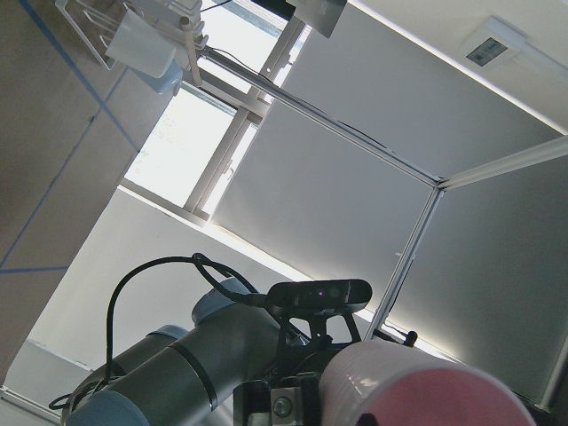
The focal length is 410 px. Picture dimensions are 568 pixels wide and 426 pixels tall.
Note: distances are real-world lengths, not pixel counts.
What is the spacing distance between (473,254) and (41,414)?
2520mm

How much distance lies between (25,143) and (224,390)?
54.4cm

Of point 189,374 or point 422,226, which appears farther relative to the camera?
point 422,226

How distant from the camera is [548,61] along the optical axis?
2.358 m

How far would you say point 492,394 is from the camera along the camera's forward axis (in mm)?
183

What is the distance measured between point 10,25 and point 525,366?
3.216 metres

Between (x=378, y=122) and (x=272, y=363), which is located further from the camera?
(x=378, y=122)

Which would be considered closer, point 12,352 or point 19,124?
point 19,124

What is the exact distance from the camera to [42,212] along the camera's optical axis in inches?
33.86

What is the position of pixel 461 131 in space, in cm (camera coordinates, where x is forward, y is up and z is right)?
(280.3, 56.8, 120.0)

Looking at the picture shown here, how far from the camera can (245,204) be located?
2.566m

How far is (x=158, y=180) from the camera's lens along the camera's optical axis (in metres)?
2.685

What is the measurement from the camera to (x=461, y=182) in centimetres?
126.3

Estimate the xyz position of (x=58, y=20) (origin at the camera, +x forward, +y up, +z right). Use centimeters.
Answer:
(60.0, 28.5, -33.1)

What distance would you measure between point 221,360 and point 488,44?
2.597 metres

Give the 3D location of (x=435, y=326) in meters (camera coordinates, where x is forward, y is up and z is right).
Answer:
(2.685, -0.721, 0.982)

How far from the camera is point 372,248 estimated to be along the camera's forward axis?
2642 mm

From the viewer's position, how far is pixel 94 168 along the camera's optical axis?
100.1cm

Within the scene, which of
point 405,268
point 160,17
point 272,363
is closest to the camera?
point 272,363

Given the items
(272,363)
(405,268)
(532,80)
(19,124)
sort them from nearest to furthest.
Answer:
(272,363) → (19,124) → (405,268) → (532,80)

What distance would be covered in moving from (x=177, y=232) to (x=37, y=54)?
1.846m

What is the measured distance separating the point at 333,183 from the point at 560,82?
58.39 inches

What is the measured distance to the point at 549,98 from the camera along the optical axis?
265.1 centimetres
